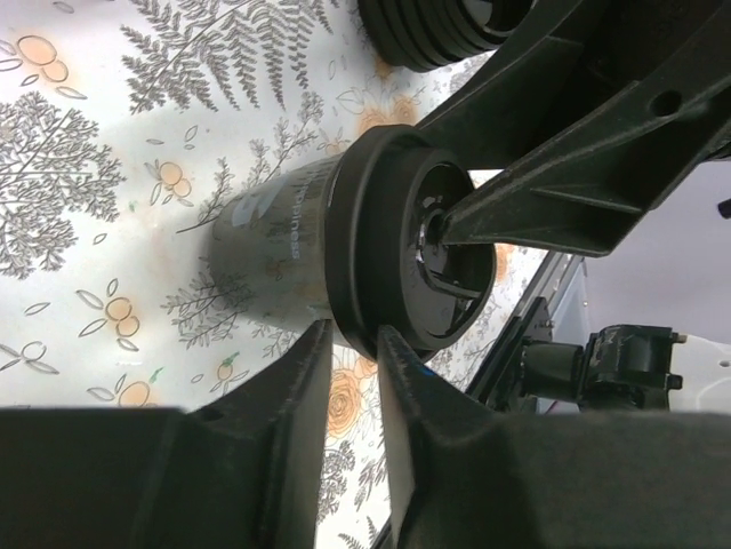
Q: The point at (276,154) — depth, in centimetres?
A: Depth: 23.8 cm.
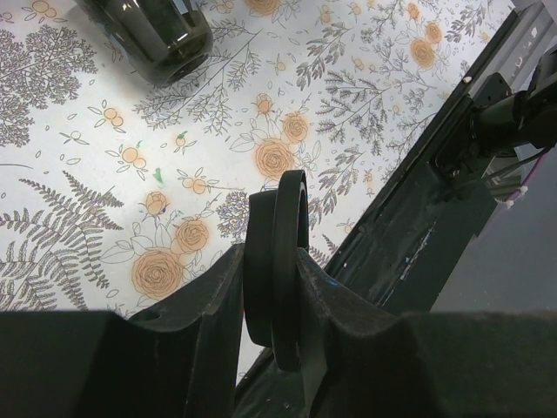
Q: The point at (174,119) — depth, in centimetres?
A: Depth: 29.4 cm.
